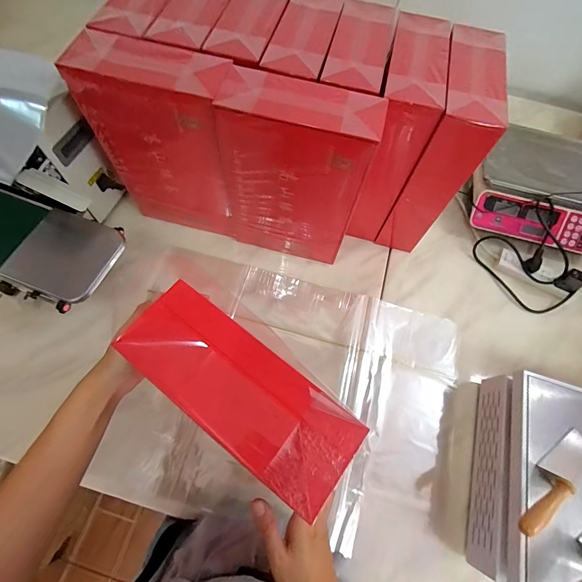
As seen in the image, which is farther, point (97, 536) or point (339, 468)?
point (97, 536)

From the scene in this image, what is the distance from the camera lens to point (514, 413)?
539 mm

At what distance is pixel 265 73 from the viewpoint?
0.478 meters

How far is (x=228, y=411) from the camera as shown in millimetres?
300

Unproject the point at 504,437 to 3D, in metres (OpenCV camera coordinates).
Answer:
(0.360, 0.248, 0.546)

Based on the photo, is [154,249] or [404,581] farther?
[154,249]

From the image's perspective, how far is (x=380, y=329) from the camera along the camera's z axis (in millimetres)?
701

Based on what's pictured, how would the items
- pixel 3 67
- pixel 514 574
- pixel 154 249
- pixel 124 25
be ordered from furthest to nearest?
pixel 3 67 → pixel 154 249 → pixel 124 25 → pixel 514 574

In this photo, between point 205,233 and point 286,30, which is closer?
point 286,30

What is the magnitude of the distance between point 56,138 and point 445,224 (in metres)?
0.881

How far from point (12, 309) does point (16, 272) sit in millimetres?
105

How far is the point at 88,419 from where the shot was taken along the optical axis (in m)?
0.340

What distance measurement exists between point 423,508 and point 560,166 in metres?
0.812

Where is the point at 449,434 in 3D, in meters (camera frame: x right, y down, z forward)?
(0.302, 0.274, 0.618)

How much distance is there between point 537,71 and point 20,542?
1.482m

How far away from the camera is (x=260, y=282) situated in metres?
0.739

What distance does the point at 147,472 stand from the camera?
0.613 m

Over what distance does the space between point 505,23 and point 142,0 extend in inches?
39.48

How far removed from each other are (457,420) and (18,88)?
4.584ft

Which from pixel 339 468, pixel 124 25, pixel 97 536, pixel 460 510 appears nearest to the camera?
pixel 339 468

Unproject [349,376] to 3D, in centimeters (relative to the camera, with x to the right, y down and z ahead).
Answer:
(12.0, 17.6, 66.3)

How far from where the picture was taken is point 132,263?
2.372 feet

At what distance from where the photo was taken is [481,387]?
2.105 ft
